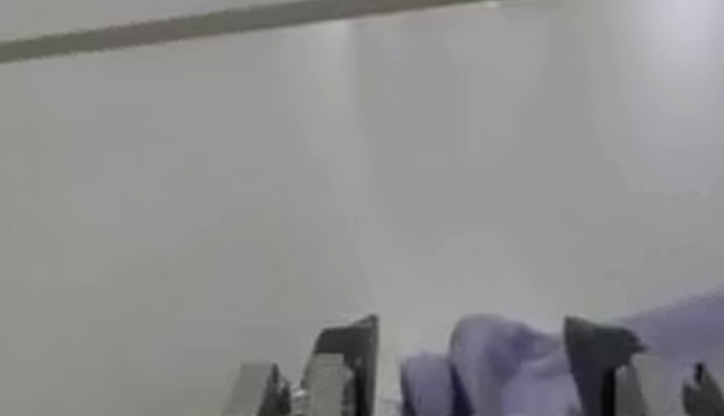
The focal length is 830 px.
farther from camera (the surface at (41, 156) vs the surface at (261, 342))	surface at (41, 156)
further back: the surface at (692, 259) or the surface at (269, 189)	surface at (269, 189)
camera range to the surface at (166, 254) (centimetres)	36
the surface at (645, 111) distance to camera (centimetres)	40
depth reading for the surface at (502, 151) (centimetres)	39
